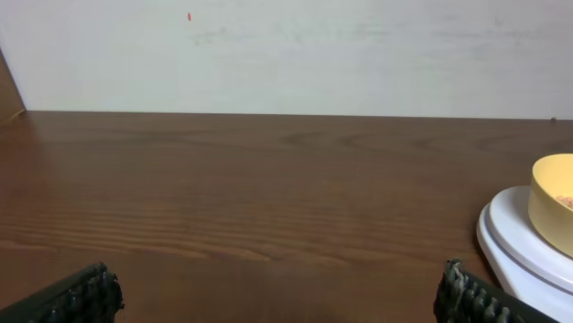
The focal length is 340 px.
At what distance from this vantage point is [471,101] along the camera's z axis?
0.585 meters

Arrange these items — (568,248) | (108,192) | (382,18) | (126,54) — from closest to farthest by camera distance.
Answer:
(568,248) < (108,192) < (382,18) < (126,54)

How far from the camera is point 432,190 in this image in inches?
16.16

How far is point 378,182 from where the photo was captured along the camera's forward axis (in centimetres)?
42.6

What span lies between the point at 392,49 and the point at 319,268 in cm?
39.3

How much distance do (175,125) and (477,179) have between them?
18.19 inches

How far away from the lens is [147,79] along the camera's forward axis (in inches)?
23.54

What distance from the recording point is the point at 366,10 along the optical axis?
523 millimetres

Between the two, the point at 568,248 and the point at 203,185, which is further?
the point at 203,185

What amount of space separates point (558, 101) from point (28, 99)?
3.121ft

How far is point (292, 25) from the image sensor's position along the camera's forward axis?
1.770ft

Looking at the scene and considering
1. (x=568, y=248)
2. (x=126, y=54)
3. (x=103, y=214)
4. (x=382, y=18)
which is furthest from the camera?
(x=126, y=54)

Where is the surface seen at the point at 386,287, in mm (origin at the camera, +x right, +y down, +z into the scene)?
(86, 108, 289)

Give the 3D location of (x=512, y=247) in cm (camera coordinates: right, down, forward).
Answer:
(18.8, 7.1, 28.1)

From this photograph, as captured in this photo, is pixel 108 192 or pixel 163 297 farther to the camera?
pixel 108 192

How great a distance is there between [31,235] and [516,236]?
0.462 m

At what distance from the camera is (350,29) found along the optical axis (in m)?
0.537

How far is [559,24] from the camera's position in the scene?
519 millimetres

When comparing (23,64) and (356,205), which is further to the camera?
(23,64)

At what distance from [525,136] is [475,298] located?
0.564 meters

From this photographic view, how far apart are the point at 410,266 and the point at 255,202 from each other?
0.178 meters

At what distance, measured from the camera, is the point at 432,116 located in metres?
0.601

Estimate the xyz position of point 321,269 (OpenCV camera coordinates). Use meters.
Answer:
(0.032, 0.098, 0.306)
